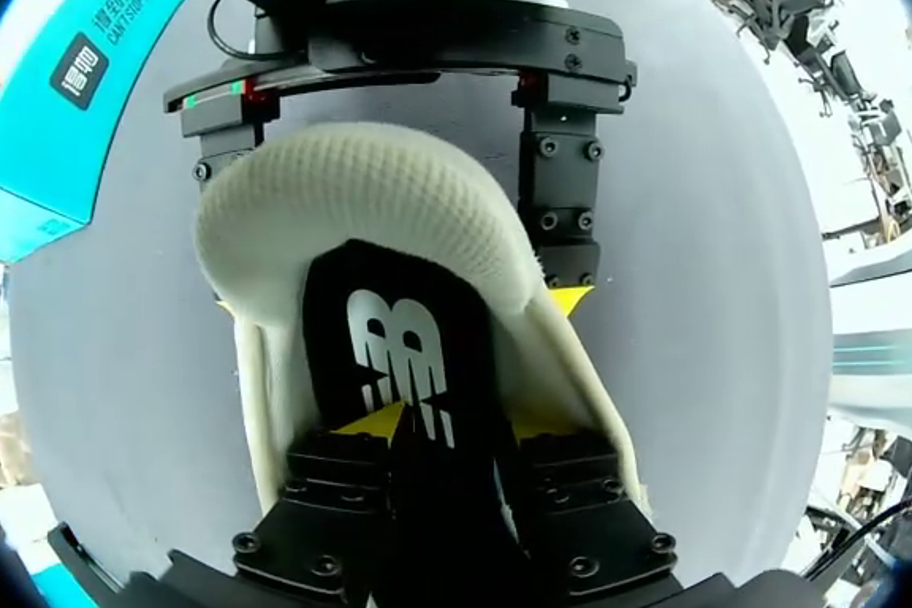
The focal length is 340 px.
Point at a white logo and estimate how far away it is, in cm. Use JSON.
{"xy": [404, 353], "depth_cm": 10.5}
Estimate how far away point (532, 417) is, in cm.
8.6
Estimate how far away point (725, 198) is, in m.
0.172
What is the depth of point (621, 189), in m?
0.165
